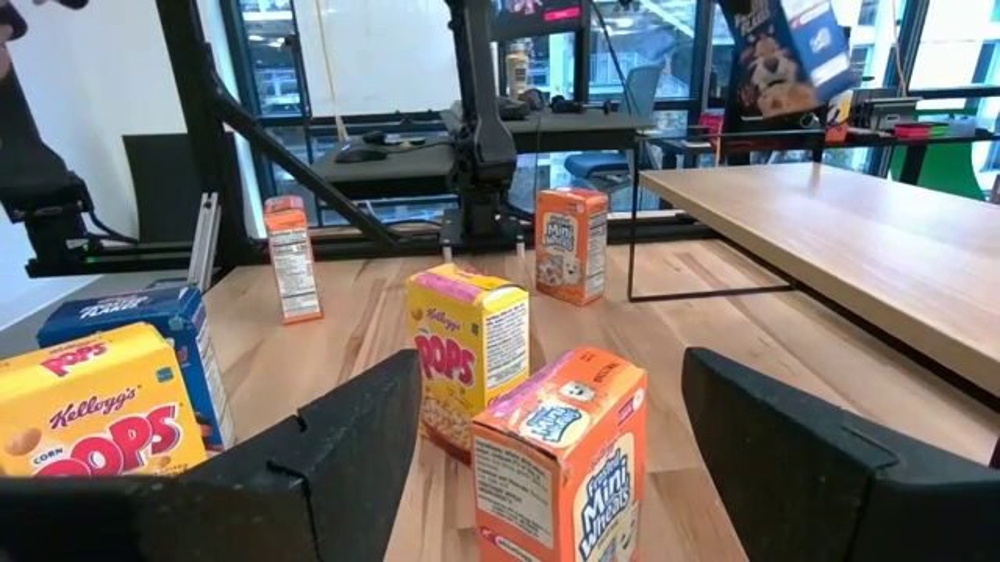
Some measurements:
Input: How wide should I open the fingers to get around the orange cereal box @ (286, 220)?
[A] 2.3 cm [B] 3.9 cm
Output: B
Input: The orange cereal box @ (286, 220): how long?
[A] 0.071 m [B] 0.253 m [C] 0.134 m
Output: C
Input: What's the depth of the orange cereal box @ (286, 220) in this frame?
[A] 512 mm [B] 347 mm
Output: A
